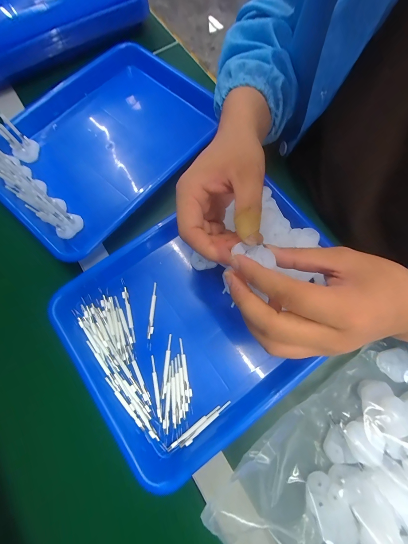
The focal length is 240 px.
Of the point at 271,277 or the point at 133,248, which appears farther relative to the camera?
the point at 133,248

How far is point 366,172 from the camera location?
24.7 centimetres

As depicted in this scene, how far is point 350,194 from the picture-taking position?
27.8cm

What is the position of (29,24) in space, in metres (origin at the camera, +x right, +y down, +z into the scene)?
(-0.259, -0.367, 0.349)

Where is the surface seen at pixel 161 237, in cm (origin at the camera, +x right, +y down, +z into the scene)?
(-5.8, -4.6, 31.6)

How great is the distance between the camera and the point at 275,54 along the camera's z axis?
0.25 m

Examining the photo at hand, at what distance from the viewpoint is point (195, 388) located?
0.27 metres

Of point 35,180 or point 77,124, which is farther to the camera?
point 77,124

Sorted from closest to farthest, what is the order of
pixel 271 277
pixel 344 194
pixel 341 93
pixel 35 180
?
1. pixel 271 277
2. pixel 341 93
3. pixel 344 194
4. pixel 35 180

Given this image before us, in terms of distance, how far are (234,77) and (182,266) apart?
0.22 metres

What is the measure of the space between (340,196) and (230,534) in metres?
0.35

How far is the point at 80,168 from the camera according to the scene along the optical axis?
363 millimetres

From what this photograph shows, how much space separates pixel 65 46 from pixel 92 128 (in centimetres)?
15.0

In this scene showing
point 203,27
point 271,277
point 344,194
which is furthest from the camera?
point 203,27

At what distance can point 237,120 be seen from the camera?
231 mm

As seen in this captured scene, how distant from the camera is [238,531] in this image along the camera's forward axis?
18.1cm

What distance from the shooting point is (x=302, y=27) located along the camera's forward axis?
226 millimetres

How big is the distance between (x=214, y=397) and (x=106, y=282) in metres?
0.19

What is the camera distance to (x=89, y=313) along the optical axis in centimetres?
29.1

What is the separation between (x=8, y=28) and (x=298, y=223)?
1.636 ft

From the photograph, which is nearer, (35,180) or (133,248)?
(133,248)

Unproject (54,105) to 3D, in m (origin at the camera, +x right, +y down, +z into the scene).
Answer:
(-0.239, -0.266, 0.377)

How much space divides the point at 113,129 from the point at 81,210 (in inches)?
5.75
